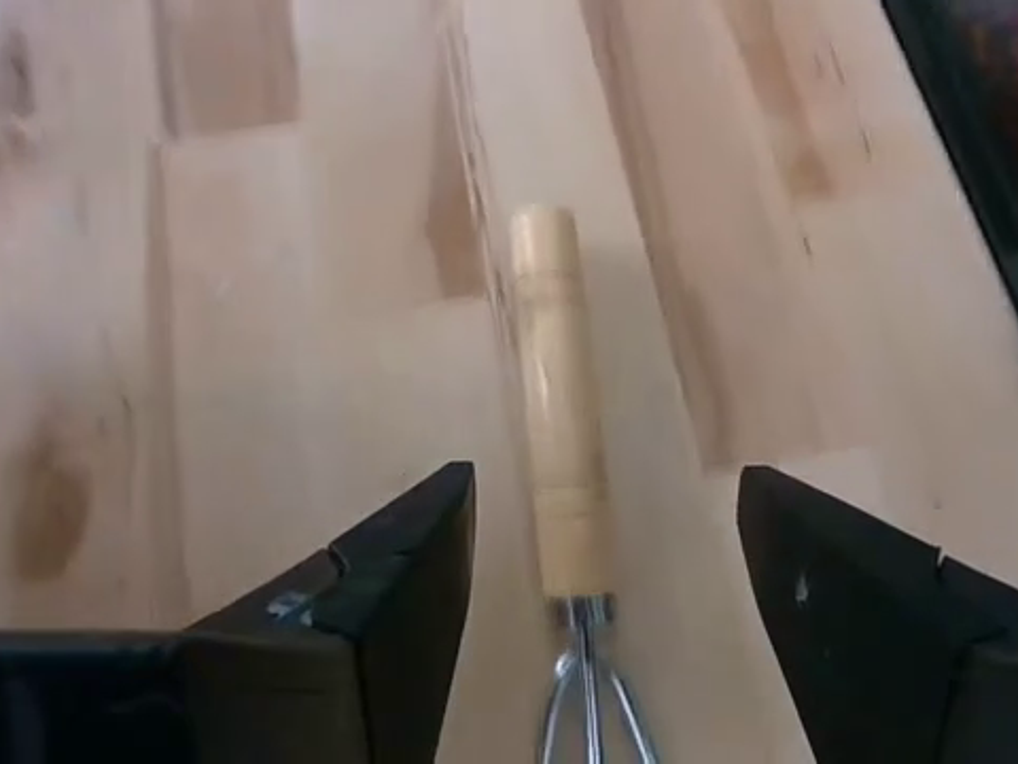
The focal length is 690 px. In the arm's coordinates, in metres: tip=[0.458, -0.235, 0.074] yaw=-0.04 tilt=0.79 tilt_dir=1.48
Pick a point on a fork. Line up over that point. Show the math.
Fork: at (558, 459)
Spot straight below the gripper: (575, 576)
Error right in the picture ≈ -0.004 m
Error up in the picture ≈ 0.027 m
Picture right, in the arm's axes = (cos(yaw), sin(yaw)) = (cos(-0.04), sin(-0.04)) = (0.999, -0.040)
Picture up, in the arm's axes = (-sin(yaw), cos(yaw)) = (0.040, 0.999)
Move = error right × picture right + error up × picture up = -0.004 × (0.999, -0.040) + 0.027 × (0.040, 0.999) = (-0.003, 0.027) m
Target = tip + move = (0.458, -0.235) + (-0.003, 0.027) = (0.455, -0.208) m
Distance to move = √((-0.003)² + 0.027²) = 0.027 m
Lined up before moving (within 0.02 m)? 0.027 ≥ 0.02, so no
